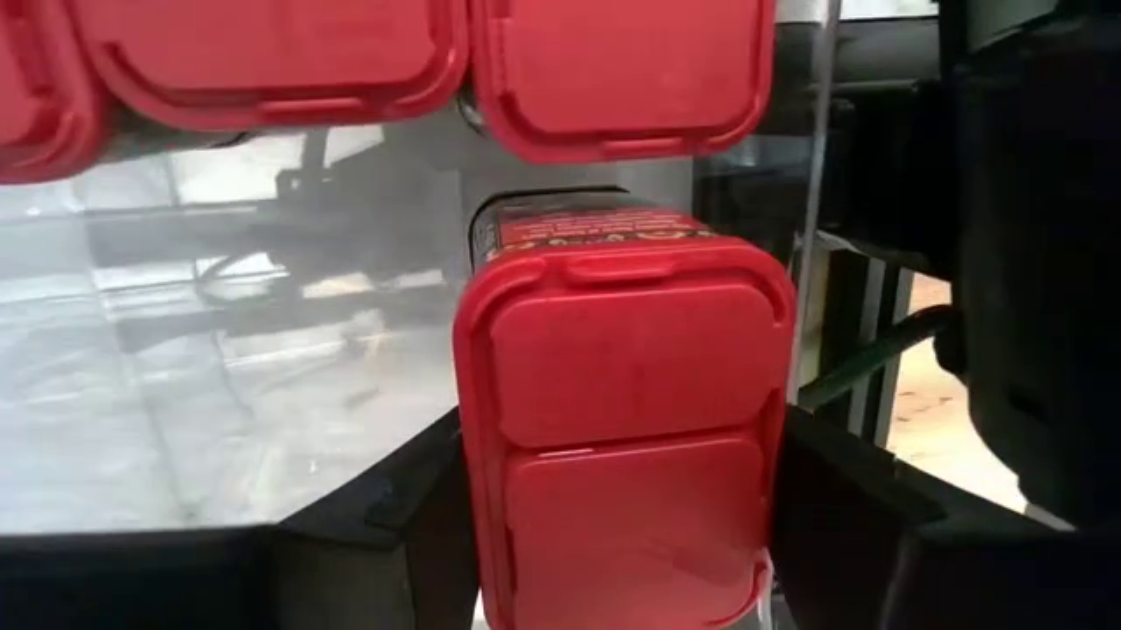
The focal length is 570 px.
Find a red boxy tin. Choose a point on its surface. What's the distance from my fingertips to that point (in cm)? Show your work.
Where the fingertips would meet: at (623, 414), depth: about 10.9 cm
Red boxy tin: at (624, 321), depth: about 7.3 cm
Ahead = object depth - fingertip depth = 7.3 - 10.9 = -3.6 cm
Right of the fingertips: about -0.3 cm
Down from the fingertips: about -1.8 cm
Total distance = sqrt(ahead^2 + right^2 + down^2) = sqrt((-3.6)^2 + (-0.3)^2 + (-1.8)^2) = 4.0 cm
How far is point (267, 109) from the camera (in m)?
0.076
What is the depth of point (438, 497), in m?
0.069
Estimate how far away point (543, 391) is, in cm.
7.4
